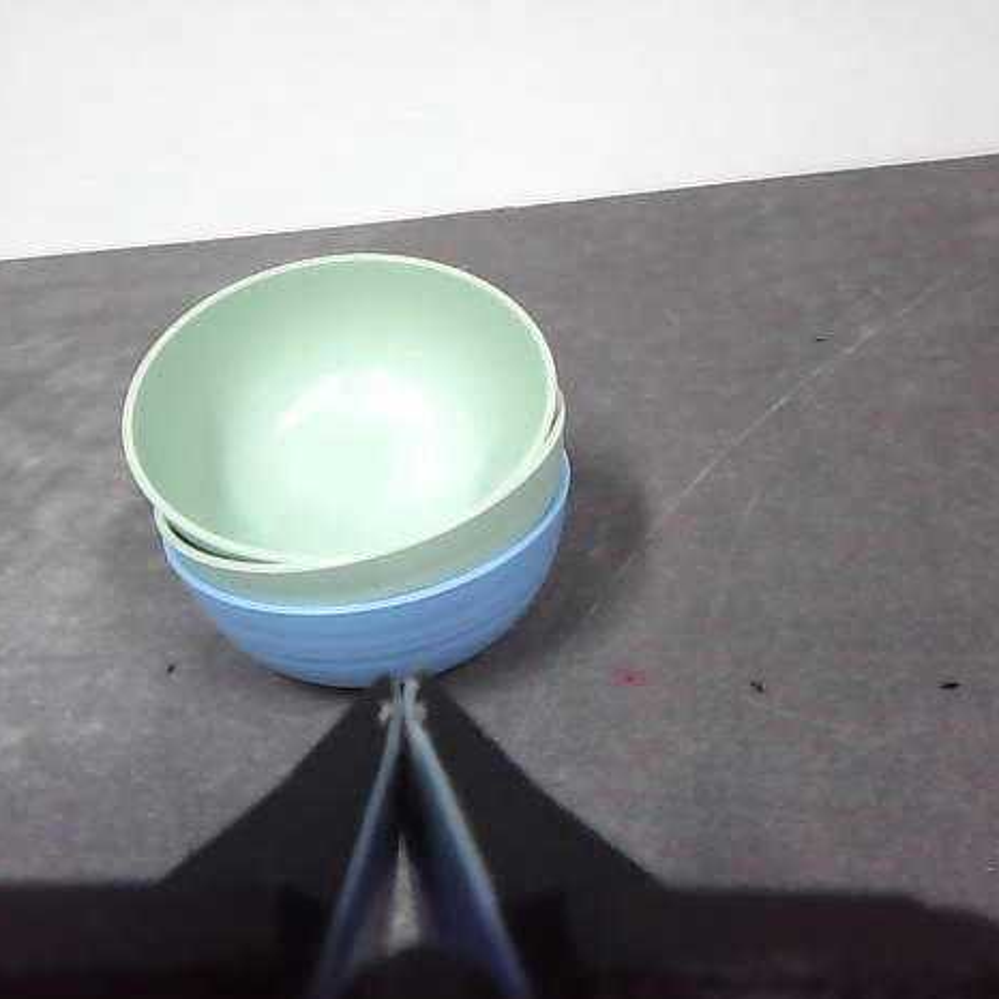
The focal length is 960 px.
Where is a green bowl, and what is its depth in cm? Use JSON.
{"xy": [348, 406], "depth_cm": 35.9}
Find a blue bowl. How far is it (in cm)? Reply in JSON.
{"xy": [423, 631], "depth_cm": 27.7}
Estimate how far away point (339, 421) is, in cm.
36.1
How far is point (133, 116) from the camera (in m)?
0.74
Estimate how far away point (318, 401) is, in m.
0.36
